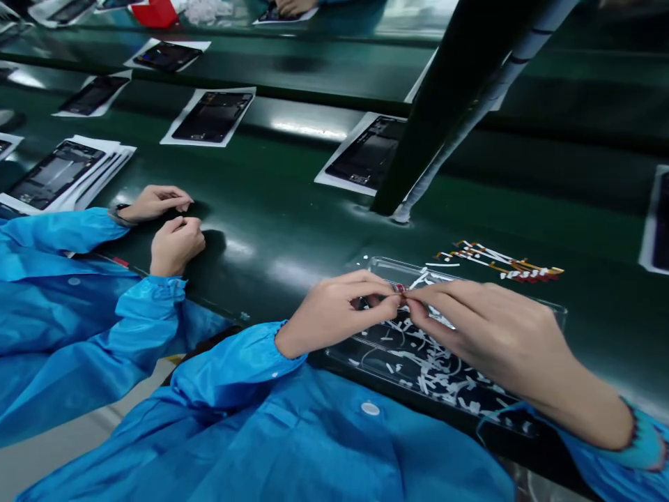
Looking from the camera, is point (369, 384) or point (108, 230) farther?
point (108, 230)

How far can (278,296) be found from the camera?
36.8cm

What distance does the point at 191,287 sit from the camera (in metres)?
0.396

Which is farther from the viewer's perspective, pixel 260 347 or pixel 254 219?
pixel 254 219

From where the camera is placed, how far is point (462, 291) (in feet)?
0.657

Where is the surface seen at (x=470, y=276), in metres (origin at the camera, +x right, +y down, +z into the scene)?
(0.217, 0.055, 0.401)

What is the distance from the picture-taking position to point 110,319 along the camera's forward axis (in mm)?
350

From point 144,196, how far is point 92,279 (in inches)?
10.69

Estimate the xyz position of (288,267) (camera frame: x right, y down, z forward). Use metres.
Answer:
(-0.088, 0.040, 0.394)

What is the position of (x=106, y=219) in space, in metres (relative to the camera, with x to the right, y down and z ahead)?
(-0.473, -0.086, 0.373)

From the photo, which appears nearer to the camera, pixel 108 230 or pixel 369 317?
pixel 369 317

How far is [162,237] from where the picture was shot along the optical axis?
33.0 centimetres

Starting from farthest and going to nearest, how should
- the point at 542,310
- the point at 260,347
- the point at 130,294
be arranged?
the point at 130,294, the point at 260,347, the point at 542,310

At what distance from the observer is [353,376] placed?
12.97 inches

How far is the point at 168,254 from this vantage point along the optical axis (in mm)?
330

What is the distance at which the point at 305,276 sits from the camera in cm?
38.4

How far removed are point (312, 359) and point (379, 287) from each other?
214 mm

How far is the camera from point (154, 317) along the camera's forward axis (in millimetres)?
321

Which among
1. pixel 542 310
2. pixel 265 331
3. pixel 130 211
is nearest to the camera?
pixel 542 310

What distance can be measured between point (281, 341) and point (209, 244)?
1.086ft

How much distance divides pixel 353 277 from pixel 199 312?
0.502 m

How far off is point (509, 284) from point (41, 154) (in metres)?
1.140

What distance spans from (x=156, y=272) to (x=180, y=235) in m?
0.093
